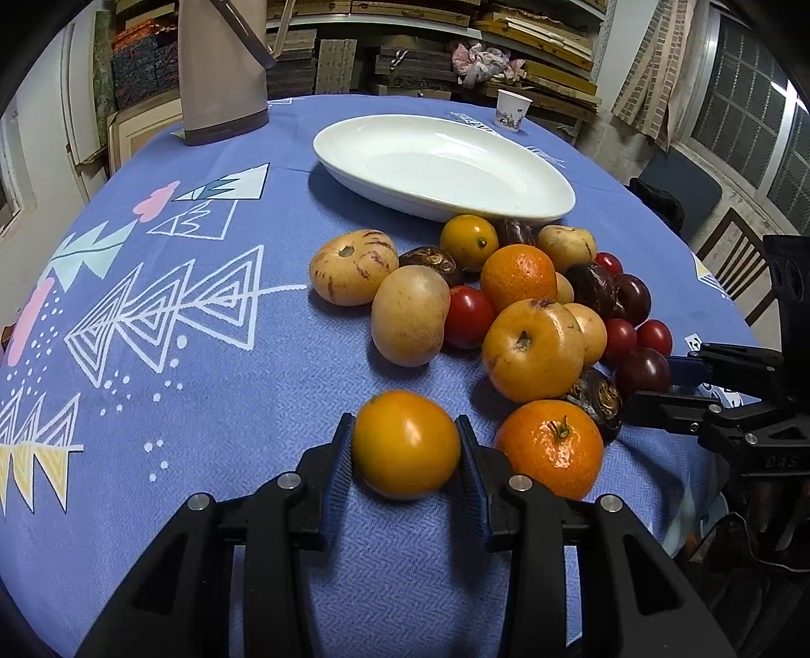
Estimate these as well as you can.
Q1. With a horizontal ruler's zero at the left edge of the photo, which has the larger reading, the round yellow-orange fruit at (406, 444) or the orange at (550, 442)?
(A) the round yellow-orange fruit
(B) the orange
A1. B

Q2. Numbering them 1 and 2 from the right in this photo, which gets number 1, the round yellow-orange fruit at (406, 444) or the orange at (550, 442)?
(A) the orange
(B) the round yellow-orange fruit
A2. A

